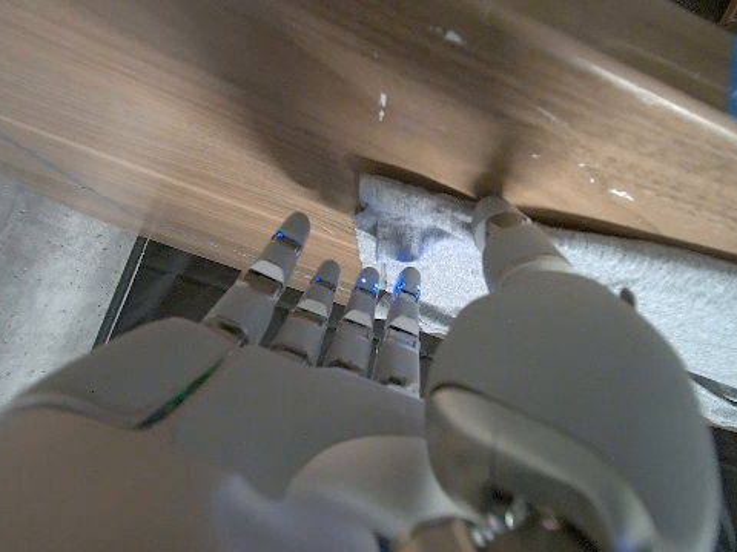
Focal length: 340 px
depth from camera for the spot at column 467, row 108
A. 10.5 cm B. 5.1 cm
A. 10.5 cm
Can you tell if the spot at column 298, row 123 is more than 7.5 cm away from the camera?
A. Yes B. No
A. Yes
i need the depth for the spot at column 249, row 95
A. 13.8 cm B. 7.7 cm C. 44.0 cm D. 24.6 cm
A. 13.8 cm
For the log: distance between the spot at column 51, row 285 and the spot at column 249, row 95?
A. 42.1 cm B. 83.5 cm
B. 83.5 cm
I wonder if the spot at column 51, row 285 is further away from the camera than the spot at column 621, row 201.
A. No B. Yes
B. Yes
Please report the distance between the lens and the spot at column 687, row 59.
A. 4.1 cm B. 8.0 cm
B. 8.0 cm
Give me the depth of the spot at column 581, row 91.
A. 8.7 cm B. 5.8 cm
A. 8.7 cm
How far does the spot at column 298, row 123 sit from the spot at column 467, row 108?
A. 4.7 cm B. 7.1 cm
B. 7.1 cm
